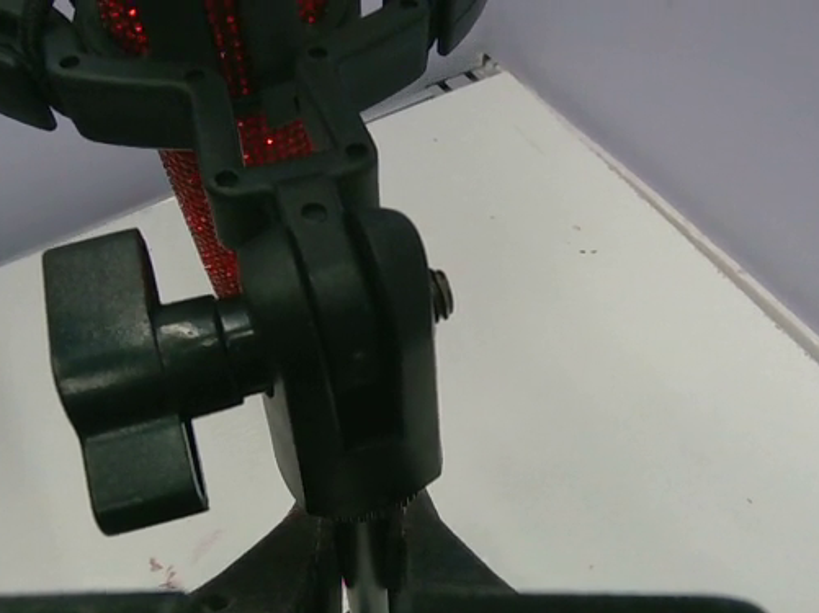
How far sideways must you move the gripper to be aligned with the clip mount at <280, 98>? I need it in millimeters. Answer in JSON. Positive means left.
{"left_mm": 19}
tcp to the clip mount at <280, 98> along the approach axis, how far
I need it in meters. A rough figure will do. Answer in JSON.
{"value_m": 0.06}
